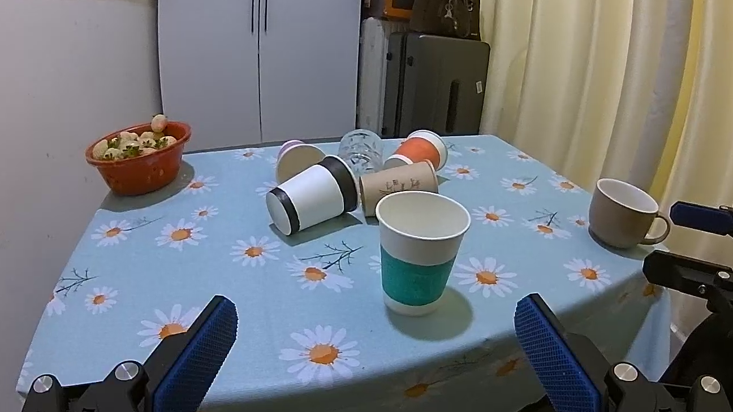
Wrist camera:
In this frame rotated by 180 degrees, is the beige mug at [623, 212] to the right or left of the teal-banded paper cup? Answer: left
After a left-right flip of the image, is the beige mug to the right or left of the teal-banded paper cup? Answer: left
